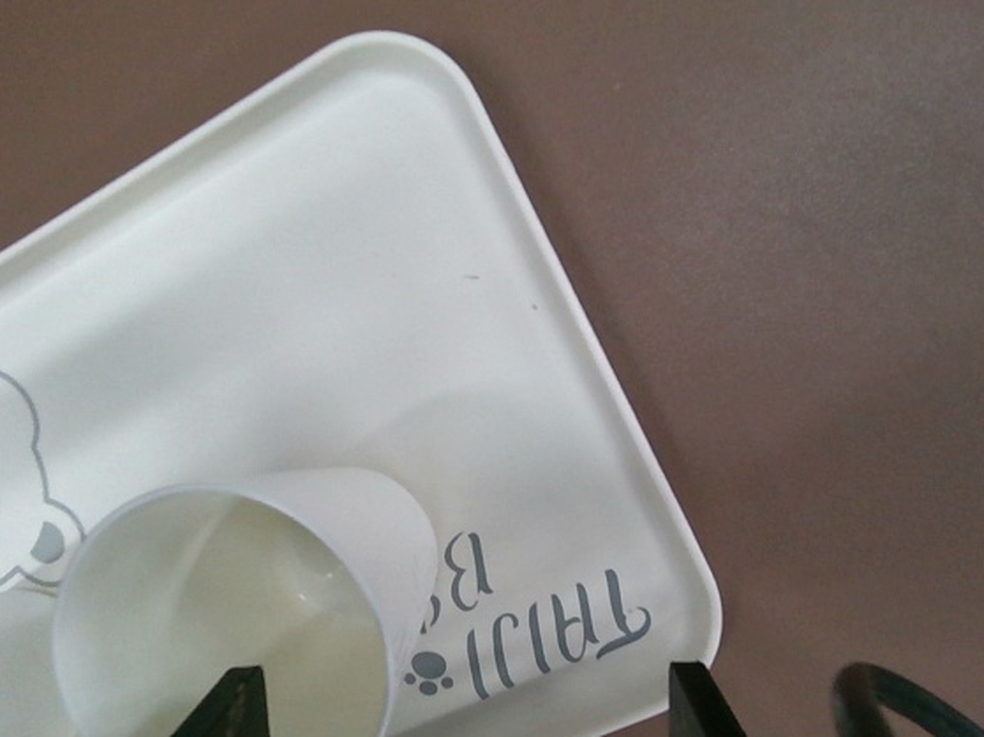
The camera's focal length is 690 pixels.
**If the wrist turned the camera toward the tray at (325, 282), would it be turning left or right?**
left

**If this picture were projected onto a translucent screen, which side would the tray at (325, 282) be on for someone watching from behind it: right or left?**
right

